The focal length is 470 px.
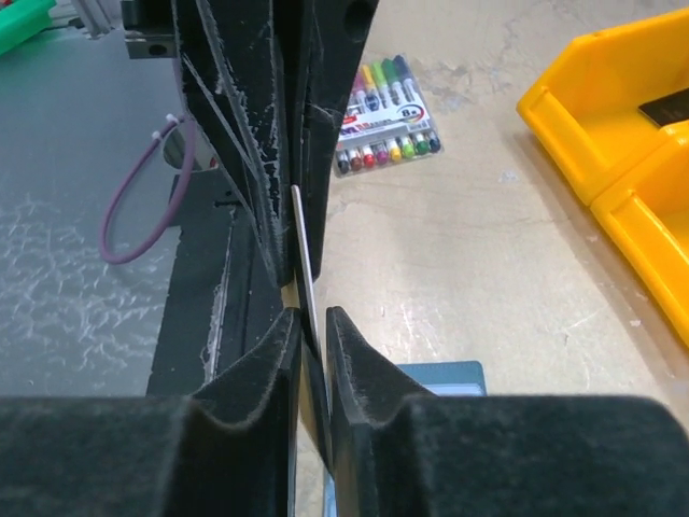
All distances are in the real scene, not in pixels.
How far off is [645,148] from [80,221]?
0.471 metres

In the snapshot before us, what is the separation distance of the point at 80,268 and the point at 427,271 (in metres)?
0.304

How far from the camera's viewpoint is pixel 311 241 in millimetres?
145

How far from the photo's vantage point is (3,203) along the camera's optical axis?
0.471 m

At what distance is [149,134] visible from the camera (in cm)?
49.9

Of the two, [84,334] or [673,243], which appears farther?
[84,334]

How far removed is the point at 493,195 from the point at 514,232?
4.0 centimetres

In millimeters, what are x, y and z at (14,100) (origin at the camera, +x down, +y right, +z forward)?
(-205, -428, 580)

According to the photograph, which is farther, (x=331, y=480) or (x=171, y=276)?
(x=171, y=276)

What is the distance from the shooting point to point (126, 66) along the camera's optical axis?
586mm

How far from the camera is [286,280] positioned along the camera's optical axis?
0.486 feet

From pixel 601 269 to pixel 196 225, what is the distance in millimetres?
327

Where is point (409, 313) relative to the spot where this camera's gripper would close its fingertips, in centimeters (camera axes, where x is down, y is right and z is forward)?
(2.3, 5.7, 19.6)

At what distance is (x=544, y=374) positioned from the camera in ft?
1.014

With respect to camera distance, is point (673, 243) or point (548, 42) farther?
point (548, 42)

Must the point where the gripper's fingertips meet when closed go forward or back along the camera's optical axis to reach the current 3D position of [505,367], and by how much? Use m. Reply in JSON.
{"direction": "forward", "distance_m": 0.165}

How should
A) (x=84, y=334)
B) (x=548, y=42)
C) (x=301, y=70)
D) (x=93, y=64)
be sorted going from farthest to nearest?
(x=93, y=64), (x=548, y=42), (x=84, y=334), (x=301, y=70)

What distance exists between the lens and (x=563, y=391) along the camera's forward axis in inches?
11.84

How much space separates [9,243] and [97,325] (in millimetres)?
159

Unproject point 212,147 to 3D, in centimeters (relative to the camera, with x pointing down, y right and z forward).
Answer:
(-4.0, -4.7, 16.4)

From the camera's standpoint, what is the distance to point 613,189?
1.082 feet

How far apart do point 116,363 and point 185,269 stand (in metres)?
0.091

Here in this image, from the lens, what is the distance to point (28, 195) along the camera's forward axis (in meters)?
0.471

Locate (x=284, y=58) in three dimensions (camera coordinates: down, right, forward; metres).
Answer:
(-0.051, -0.016, 0.120)

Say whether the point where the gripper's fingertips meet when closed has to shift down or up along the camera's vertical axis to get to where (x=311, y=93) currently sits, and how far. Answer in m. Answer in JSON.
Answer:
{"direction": "up", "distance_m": 0.061}

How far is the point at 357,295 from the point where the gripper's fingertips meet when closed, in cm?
21.2

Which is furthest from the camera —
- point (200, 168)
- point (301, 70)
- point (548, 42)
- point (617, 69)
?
point (548, 42)
